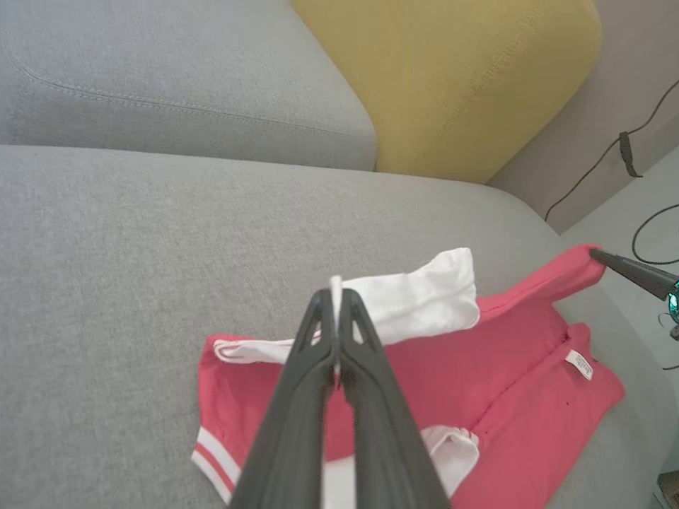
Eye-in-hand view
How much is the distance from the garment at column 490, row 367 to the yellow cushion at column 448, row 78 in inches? around 19.8 in
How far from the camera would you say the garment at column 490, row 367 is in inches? around 12.3 in
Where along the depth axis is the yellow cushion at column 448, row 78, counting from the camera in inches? around 23.8 in
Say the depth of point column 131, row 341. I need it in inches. around 7.6 in
